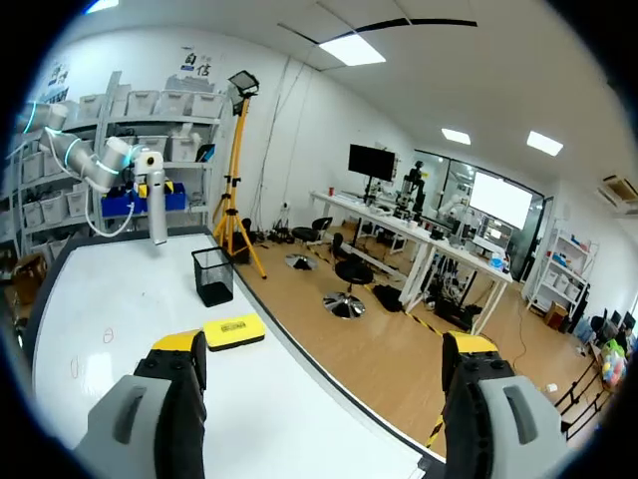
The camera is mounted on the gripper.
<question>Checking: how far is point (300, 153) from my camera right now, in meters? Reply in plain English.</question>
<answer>Approximately 2.86 meters.</answer>
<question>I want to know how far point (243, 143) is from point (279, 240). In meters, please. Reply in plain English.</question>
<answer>1.38 meters or so.</answer>
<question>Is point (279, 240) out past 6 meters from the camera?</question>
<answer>No.</answer>
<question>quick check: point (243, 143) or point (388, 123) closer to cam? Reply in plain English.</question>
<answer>point (243, 143)</answer>
